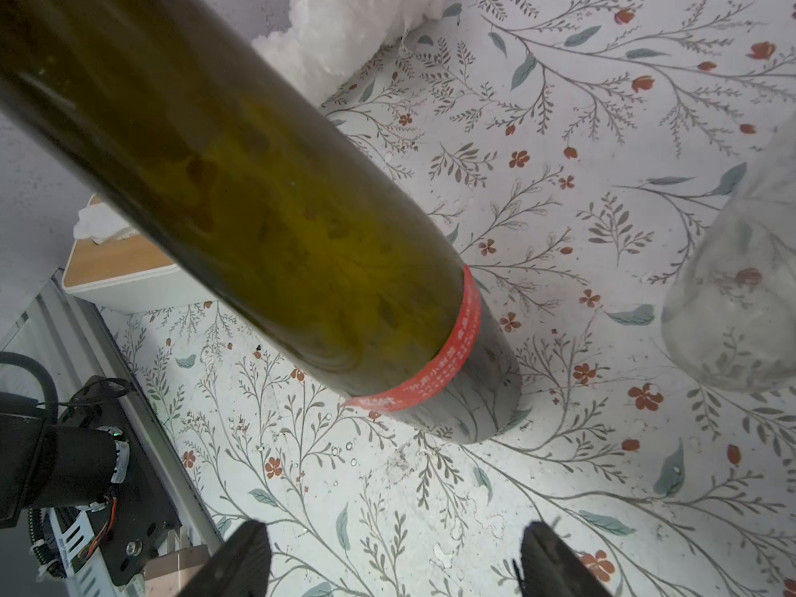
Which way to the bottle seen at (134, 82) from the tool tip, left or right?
I'd say left.
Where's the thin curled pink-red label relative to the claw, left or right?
The thin curled pink-red label? right.
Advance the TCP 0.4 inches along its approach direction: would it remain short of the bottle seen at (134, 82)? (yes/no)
Yes
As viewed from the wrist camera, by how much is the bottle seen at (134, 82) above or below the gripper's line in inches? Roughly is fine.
I'd say 4 inches up.
